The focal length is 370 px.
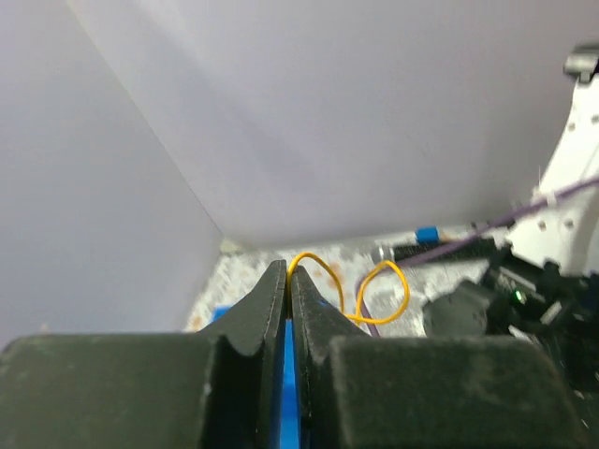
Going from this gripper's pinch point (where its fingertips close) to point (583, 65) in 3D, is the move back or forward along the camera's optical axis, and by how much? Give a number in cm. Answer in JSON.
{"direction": "forward", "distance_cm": 18.3}

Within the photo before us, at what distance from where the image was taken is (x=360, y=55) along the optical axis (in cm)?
60.7

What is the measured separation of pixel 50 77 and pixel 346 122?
55.2cm

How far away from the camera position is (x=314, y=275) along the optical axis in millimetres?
841

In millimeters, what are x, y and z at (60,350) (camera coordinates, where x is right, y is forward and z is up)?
(-21, 33, -11)

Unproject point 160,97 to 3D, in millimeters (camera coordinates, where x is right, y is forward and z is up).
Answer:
(-287, 795, 284)

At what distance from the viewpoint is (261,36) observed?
63.1 cm

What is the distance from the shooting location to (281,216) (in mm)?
932

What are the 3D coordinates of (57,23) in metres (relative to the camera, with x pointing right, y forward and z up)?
(-0.441, 0.682, 0.384)

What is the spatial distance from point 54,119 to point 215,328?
74.6 cm

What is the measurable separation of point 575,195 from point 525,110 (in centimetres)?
34.2

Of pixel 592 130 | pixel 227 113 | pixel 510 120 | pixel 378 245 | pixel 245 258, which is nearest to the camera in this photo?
pixel 592 130

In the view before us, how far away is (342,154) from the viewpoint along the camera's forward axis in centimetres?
75.7

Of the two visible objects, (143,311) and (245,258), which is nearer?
(143,311)

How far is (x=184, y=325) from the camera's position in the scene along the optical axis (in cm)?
88.9

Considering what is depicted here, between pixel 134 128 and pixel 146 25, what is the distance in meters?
0.225

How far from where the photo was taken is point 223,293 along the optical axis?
918 mm

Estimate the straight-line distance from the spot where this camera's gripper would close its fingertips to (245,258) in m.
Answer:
0.847

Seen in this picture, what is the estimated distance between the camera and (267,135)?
776 mm

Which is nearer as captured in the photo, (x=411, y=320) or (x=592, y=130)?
(x=592, y=130)

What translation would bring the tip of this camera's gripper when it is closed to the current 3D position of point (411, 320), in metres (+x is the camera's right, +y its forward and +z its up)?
(0.217, 0.511, -0.149)

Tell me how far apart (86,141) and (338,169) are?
1.668 ft

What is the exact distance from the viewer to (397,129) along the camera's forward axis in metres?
0.686

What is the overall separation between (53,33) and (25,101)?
15.7cm

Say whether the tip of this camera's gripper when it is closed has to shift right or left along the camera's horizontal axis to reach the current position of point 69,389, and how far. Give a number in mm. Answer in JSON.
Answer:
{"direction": "left", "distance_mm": 18}

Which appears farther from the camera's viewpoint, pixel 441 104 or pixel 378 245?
pixel 378 245

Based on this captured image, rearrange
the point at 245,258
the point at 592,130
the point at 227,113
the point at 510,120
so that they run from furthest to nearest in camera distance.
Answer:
1. the point at 245,258
2. the point at 227,113
3. the point at 510,120
4. the point at 592,130
